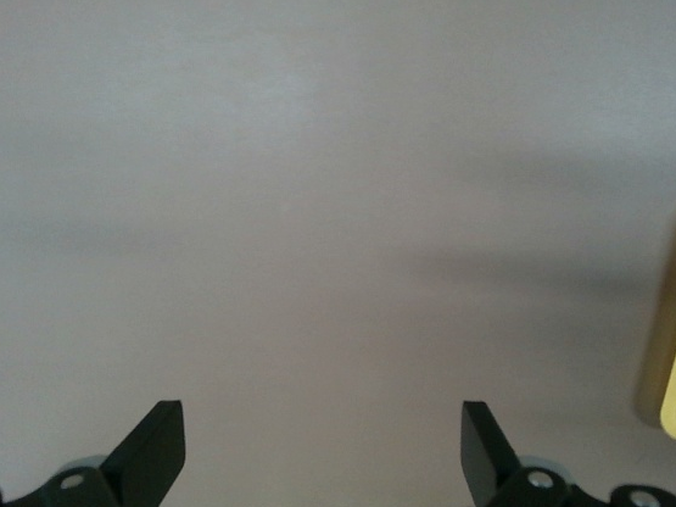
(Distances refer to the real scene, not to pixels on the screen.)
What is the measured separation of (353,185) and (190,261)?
19.8 cm

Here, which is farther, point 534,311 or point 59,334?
point 59,334

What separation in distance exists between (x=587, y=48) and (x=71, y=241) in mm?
564

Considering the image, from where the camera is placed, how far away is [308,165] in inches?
18.76

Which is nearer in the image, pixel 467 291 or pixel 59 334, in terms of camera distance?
pixel 467 291

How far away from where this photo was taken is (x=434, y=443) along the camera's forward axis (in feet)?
1.757

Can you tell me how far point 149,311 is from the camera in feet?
1.779

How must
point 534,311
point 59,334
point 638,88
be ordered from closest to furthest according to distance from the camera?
point 638,88 < point 534,311 < point 59,334

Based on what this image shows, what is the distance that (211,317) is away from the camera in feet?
1.750

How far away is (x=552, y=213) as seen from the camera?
1.496ft

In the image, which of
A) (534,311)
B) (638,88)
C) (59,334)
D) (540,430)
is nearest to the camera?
(638,88)

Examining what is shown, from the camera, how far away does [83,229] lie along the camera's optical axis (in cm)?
52.8

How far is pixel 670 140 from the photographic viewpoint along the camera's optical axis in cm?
42.5

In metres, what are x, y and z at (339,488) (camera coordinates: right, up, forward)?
(0.002, -0.283, 0.568)

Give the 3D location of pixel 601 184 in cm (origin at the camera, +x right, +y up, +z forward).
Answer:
(25.3, 6.6, 44.3)

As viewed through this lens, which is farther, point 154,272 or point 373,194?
point 154,272

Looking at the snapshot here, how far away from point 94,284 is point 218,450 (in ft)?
0.805

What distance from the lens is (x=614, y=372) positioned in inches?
19.17

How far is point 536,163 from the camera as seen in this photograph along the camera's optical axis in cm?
44.7

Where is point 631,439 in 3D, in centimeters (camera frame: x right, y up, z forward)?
(32.2, -20.4, 50.2)

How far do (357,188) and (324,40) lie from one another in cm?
14.2

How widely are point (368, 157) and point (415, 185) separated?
55 millimetres

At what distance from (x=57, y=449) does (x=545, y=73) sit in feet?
2.340
